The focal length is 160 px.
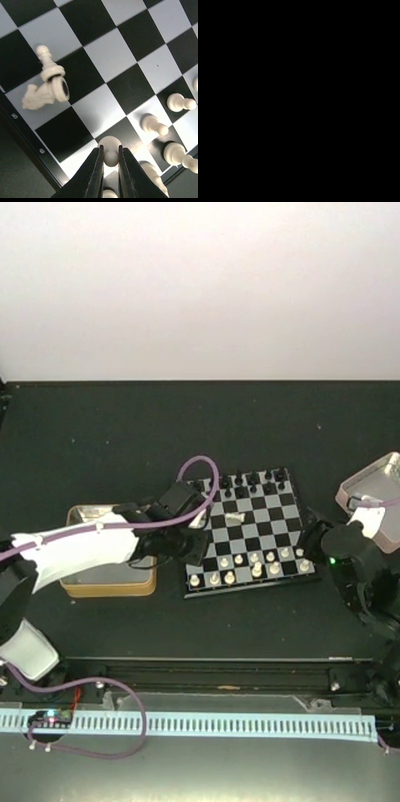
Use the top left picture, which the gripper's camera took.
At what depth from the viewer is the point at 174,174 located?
0.466ft

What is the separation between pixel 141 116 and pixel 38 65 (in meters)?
0.088

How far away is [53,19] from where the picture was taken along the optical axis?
0.118 metres

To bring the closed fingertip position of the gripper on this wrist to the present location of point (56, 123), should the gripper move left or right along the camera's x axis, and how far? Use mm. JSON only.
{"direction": "left", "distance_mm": 39}

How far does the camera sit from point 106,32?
0.410 ft

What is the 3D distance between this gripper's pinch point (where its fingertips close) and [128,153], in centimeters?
1.9

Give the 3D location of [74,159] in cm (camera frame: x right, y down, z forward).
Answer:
(-1.9, 4.7, 12.5)

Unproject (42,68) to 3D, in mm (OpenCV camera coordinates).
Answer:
(-40, -22, 118)

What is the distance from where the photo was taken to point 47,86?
109 mm

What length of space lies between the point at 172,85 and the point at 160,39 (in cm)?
4.0

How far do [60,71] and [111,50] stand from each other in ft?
0.144

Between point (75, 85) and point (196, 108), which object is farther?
point (196, 108)

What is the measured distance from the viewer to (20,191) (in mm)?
134

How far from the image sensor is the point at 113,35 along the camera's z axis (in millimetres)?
126

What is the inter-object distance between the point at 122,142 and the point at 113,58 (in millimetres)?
68

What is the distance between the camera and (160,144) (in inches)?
5.42

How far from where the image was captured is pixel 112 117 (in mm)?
129

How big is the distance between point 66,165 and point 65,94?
2.19 inches

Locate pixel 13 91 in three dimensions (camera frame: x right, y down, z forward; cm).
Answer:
(-5.9, -0.5, 11.6)

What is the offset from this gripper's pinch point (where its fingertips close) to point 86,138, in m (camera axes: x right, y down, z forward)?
(-0.017, -0.003, 0.031)

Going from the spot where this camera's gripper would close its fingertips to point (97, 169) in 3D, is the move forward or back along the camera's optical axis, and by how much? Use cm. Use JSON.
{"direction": "back", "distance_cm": 2.9}

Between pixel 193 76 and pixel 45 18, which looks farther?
pixel 193 76

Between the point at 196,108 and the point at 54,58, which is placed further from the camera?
the point at 196,108

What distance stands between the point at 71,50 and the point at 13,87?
1.90 inches

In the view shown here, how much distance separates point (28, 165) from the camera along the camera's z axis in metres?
0.134
